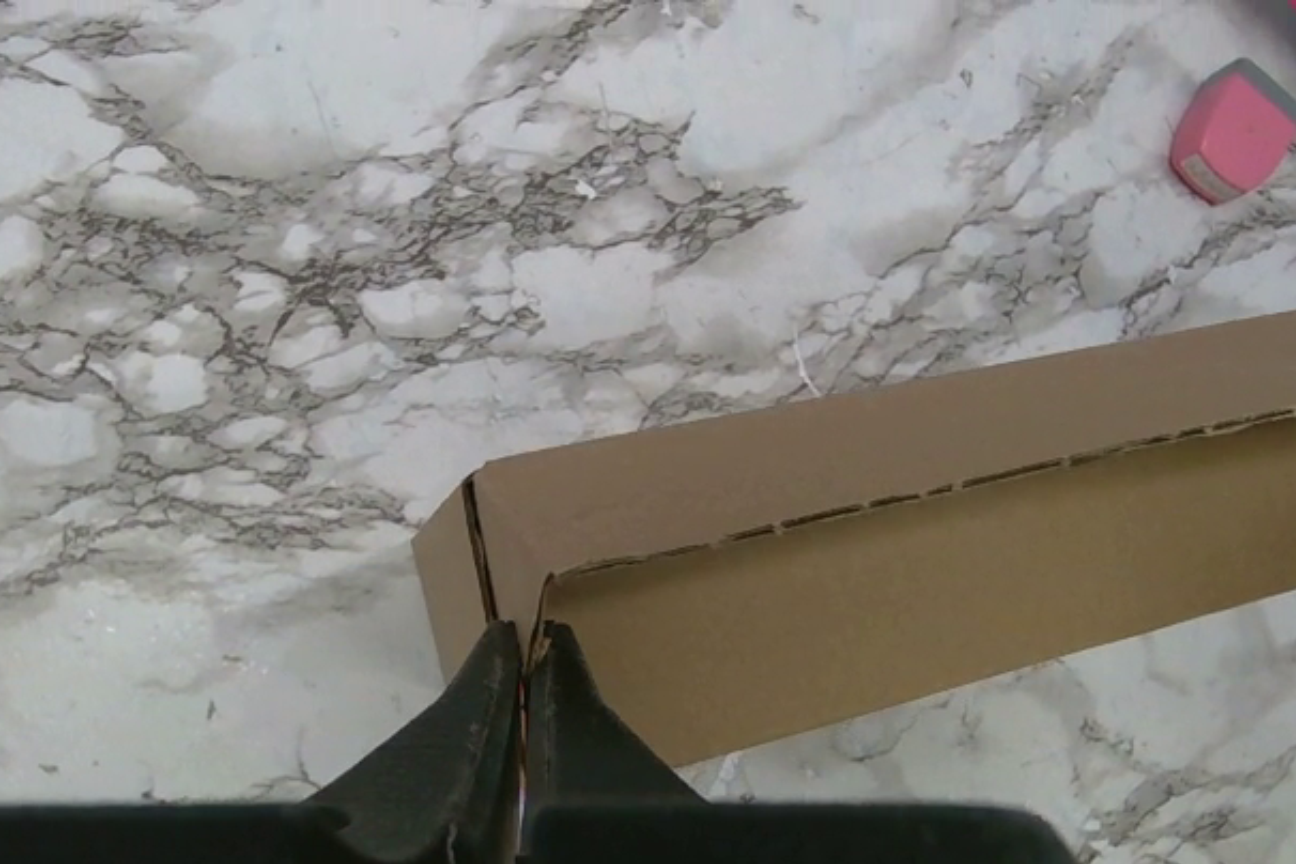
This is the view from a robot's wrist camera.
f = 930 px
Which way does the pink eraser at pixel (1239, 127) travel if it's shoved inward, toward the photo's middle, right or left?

left

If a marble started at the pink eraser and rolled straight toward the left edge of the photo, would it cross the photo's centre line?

yes

